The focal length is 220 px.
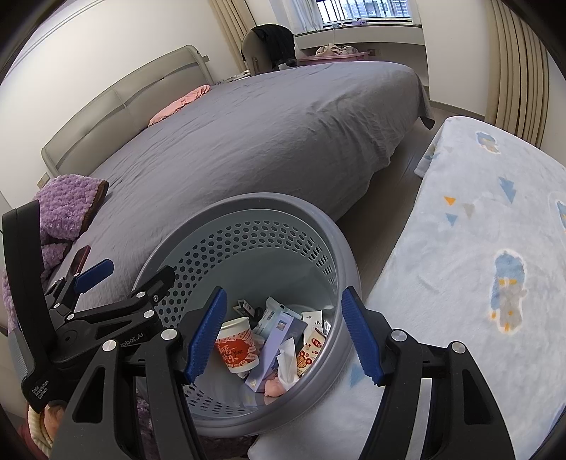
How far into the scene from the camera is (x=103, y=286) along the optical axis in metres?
0.250

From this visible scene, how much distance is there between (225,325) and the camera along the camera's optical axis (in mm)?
300

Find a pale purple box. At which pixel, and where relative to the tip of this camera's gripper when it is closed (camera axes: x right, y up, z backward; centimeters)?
[276, 350], offset (-1.5, -14.2, -19.8)

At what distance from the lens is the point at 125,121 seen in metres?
1.374

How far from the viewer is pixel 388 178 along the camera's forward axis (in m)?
0.817

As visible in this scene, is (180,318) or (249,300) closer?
(180,318)

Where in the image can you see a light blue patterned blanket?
[477,248]

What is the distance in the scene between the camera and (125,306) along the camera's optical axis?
107mm

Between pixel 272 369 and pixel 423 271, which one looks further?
pixel 272 369

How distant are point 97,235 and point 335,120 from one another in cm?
59.0

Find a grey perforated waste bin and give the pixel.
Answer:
[247,201]

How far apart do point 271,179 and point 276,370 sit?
329 millimetres

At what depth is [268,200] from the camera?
25.0 centimetres

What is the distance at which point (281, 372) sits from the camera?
1.003ft

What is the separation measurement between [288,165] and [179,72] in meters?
2.167

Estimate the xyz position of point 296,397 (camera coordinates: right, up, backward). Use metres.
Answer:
(0.007, -0.099, -0.112)

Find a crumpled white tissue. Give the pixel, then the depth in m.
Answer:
(286, 365), 0.309 m

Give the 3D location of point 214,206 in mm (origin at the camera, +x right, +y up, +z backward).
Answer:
(-93, 46, -274)

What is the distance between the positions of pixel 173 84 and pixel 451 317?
2420mm

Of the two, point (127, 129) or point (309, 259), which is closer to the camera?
point (309, 259)

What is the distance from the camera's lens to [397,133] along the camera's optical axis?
634mm

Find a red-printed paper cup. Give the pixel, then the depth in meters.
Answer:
(236, 348), 0.296 meters
